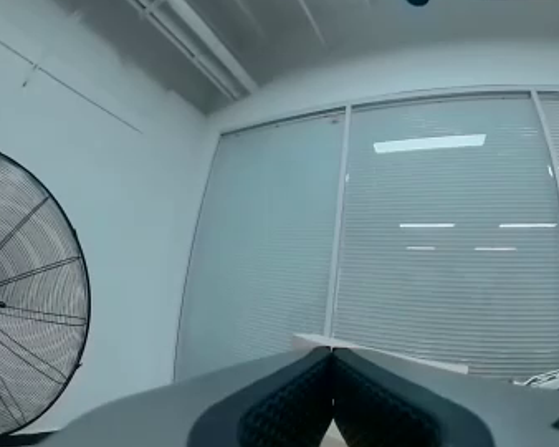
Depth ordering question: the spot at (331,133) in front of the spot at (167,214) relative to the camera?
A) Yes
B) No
A) Yes
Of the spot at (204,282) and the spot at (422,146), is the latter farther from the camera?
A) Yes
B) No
B) No
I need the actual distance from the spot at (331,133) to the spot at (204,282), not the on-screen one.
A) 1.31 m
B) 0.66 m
A) 1.31 m
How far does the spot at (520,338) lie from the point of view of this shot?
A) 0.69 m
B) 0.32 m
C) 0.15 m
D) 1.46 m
A) 0.69 m
